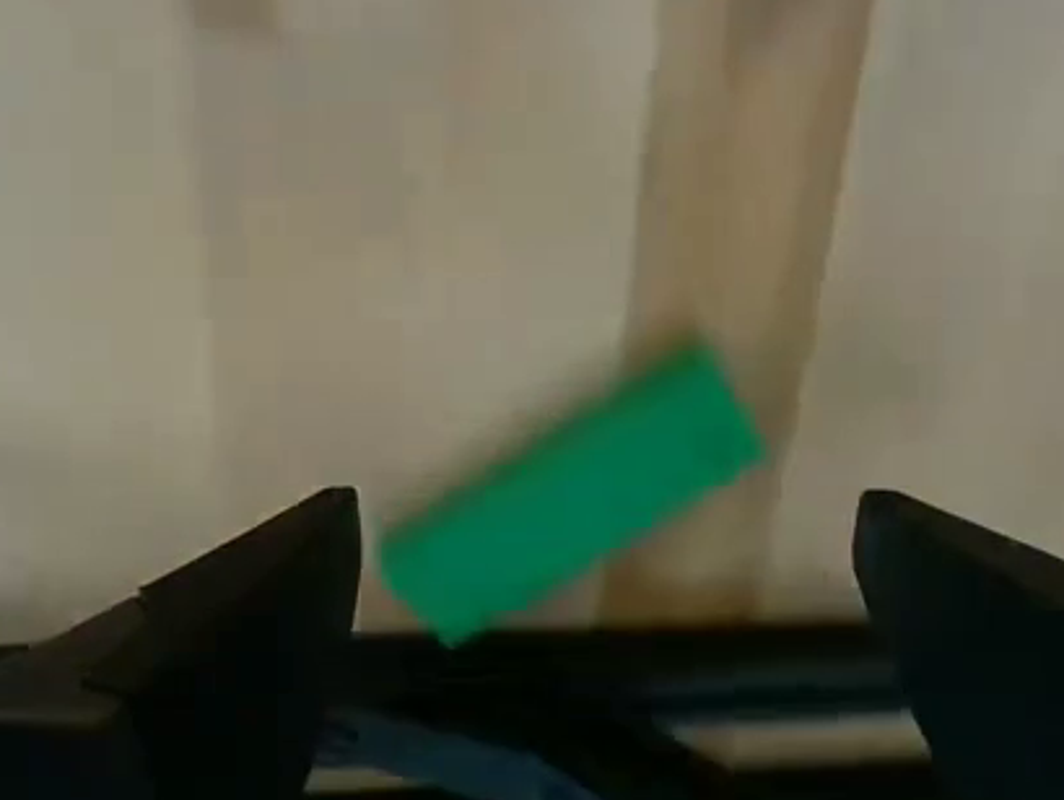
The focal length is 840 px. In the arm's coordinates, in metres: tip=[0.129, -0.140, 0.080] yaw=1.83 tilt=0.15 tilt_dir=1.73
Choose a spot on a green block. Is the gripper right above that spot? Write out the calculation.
Green block: at (663, 445)
Going straight down, the gripper lands at: (522, 322)
Offset right in the picture ~ 0.030 m
Offset up in the picture ~ -0.027 m
Picture right, in the arm's axes = (cos(yaw), sin(yaw)) = (cos(1.83), sin(1.83)) = (-0.256, 0.967)
Picture up, in the arm's axes = (-sin(yaw), cos(yaw)) = (-0.967, -0.256)
Move = offset right * picture right + offset up * picture up = 0.030 * (-0.256, 0.967) + (-0.027) * (-0.967, -0.256) = (0.018, 0.036) m
New position = tip + move = (0.129, -0.140) + (0.018, 0.036) = (0.147, -0.104) m
Distance to move = sqrt(0.018**2 + 0.036**2) = 0.040 m
Lined up (within 0.02 m)? 0.040 >= 0.02, so no
